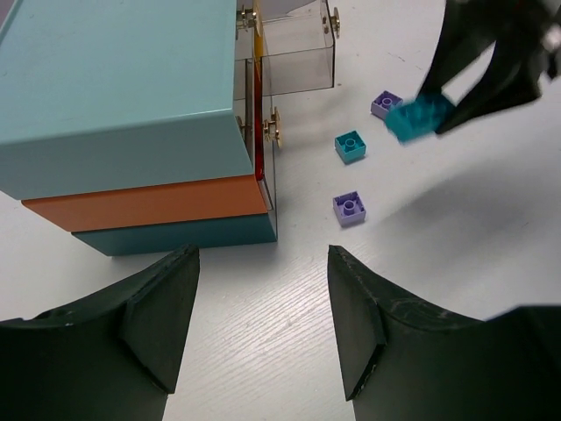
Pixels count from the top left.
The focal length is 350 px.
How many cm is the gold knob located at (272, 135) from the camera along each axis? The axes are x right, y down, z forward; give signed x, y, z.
(-0.2, -8.2, 36.1)

